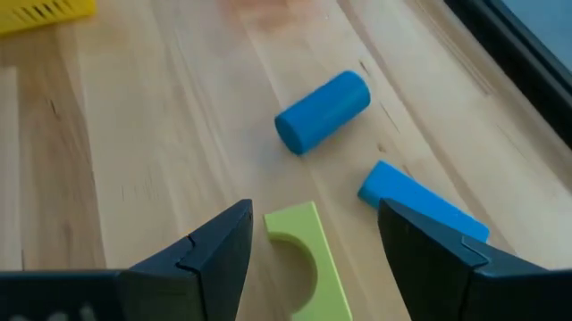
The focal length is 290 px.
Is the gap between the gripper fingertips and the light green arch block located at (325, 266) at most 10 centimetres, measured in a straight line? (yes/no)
yes

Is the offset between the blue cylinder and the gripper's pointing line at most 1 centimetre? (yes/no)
no

